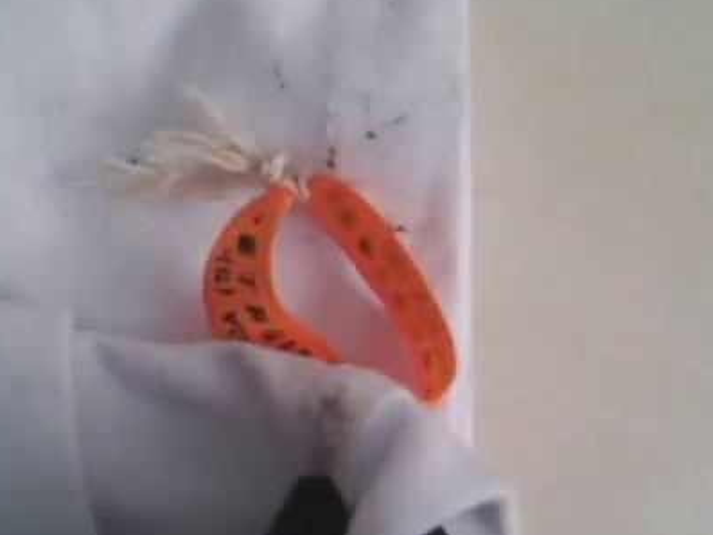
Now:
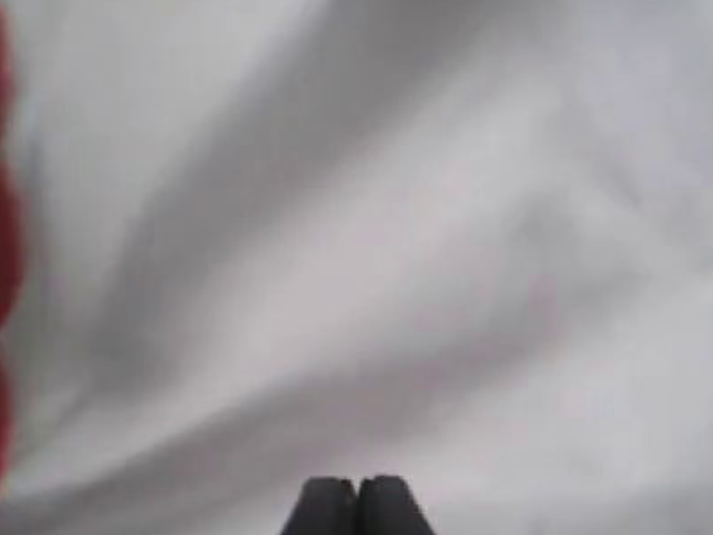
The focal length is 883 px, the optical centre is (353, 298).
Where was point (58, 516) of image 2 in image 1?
out of view
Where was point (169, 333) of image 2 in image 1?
out of view
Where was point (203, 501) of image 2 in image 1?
out of view
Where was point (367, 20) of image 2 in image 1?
out of view
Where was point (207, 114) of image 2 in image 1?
out of view
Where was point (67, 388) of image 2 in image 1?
out of view
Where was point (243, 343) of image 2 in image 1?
out of view
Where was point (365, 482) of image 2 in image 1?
on the gripper
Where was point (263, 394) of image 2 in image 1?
out of view
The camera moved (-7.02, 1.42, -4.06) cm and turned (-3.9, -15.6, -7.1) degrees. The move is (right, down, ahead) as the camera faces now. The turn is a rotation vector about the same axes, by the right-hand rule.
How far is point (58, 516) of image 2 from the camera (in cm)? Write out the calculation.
Match in image 1: out of view, so can't triangulate
Depth: about 20.7 cm
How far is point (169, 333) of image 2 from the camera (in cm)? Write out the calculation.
Match in image 1: out of view, so can't triangulate
Depth: about 20.2 cm
